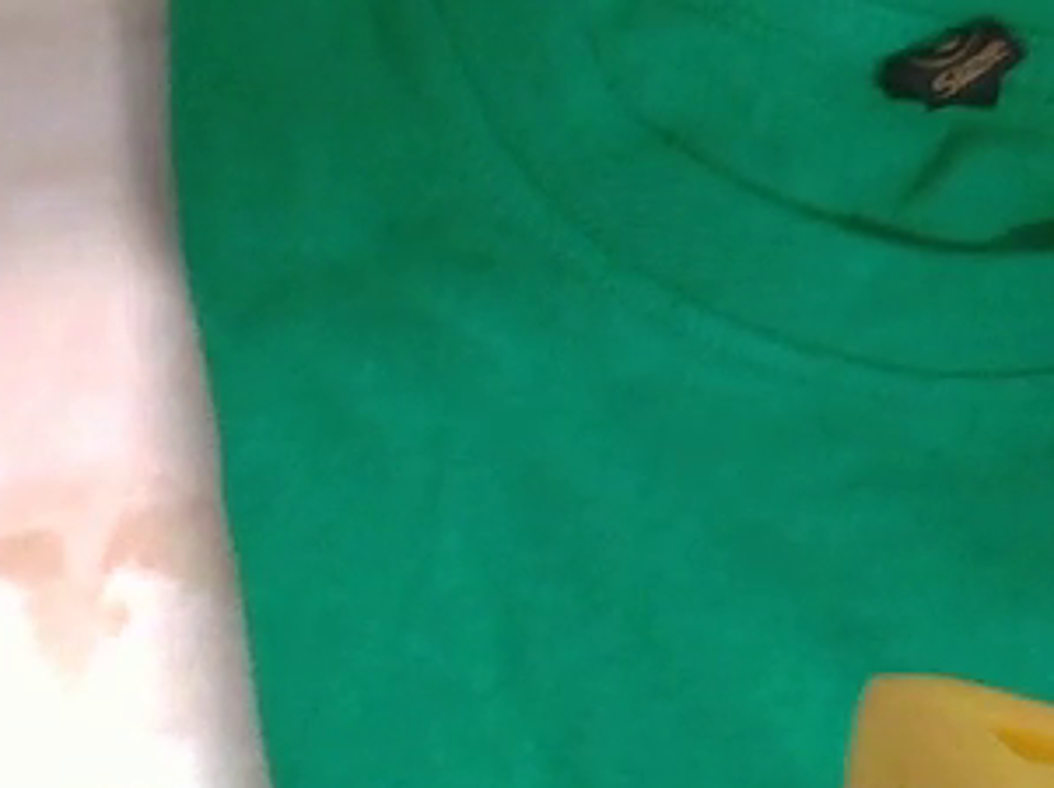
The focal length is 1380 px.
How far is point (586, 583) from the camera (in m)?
0.19
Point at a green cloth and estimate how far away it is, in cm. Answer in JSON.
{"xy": [681, 379], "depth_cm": 20.0}
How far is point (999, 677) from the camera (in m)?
0.21
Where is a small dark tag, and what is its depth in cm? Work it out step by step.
Position in the image: (961, 68)
Endpoints: (901, 98), (1020, 47)
Size in the image = √((1020 - 901)² + (98 - 47)²) = 129 px
Physical size ≈ 1.9 cm
Depth = focal length × physical size / size in the image = 1380 × 1.9 / 129 = 20.3 cm
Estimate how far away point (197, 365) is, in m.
0.20
